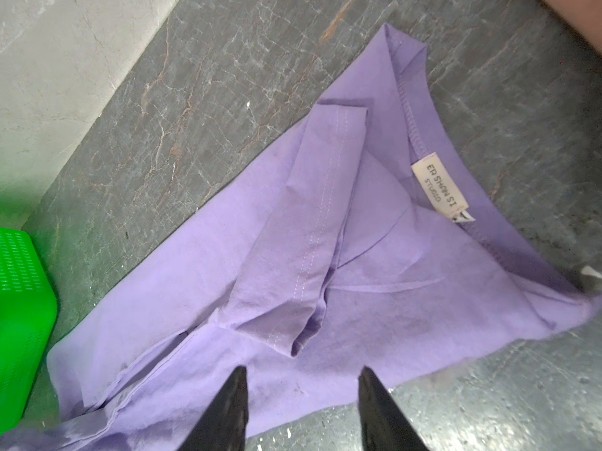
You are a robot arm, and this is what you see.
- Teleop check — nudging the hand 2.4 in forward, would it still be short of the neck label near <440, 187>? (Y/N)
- Y
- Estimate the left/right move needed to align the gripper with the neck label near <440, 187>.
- right 88 mm
